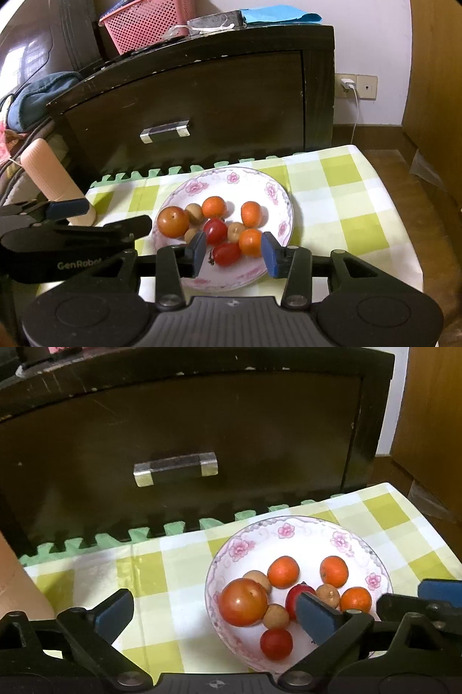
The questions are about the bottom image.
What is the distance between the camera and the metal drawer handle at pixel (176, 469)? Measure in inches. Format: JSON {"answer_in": 11.6}
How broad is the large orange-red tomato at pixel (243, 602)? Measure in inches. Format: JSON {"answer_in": 1.7}
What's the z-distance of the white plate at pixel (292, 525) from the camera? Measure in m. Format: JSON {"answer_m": 0.311}
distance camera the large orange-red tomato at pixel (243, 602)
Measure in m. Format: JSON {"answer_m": 0.225}
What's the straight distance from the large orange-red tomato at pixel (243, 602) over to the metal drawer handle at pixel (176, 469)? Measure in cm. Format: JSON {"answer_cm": 15.6}
